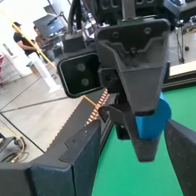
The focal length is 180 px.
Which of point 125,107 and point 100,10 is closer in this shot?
point 100,10

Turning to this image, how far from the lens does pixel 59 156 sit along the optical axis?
6.4cm

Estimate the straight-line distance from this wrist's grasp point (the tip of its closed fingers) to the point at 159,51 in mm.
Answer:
62

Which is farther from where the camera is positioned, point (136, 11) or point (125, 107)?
point (125, 107)

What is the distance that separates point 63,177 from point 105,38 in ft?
0.368

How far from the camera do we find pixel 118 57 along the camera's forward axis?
0.130m

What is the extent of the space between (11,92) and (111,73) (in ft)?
18.947

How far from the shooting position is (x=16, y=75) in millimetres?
5591

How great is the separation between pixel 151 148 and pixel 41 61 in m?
3.972

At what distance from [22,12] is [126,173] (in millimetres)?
5255

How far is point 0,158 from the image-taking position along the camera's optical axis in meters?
2.610

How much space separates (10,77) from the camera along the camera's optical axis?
554.4 centimetres

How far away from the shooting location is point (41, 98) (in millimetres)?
3995

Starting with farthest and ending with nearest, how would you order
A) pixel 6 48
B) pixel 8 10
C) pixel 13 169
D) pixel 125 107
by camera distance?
pixel 6 48 > pixel 8 10 > pixel 125 107 > pixel 13 169

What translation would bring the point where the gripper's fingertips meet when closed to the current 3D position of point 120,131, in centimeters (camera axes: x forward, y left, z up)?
(10.5, -0.5, -2.0)

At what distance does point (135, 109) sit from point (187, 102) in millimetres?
456

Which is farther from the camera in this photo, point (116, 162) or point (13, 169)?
point (116, 162)

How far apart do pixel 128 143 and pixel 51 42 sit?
4.140 meters

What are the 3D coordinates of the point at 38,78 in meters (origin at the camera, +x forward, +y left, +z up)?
(5.475, 1.760, 0.593)

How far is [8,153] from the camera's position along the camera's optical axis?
2621 mm

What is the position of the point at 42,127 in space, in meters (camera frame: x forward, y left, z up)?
(2.874, 0.869, -0.460)

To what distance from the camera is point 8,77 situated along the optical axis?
218.06 inches

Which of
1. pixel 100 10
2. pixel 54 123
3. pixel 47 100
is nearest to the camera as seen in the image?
pixel 100 10

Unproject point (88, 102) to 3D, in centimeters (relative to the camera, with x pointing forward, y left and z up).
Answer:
(278.0, 14.0, -7.2)

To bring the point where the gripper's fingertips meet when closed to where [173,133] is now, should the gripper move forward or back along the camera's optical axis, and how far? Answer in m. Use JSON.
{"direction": "back", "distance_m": 0.020}

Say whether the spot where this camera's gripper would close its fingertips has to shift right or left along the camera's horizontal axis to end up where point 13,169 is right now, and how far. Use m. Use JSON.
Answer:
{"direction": "left", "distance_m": 0.039}

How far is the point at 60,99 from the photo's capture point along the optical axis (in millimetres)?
3460
